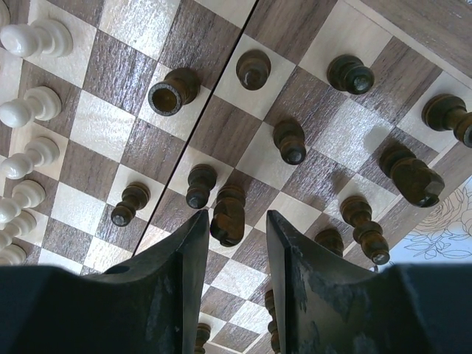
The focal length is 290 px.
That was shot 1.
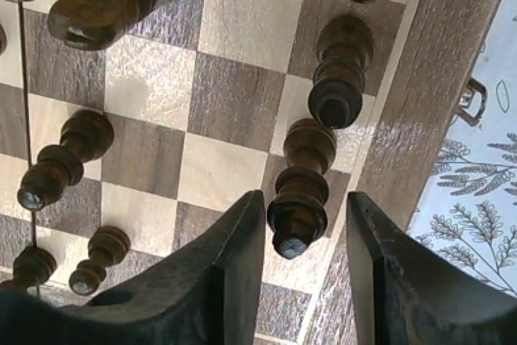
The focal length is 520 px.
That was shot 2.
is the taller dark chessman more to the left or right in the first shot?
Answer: right
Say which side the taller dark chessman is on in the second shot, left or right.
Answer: left
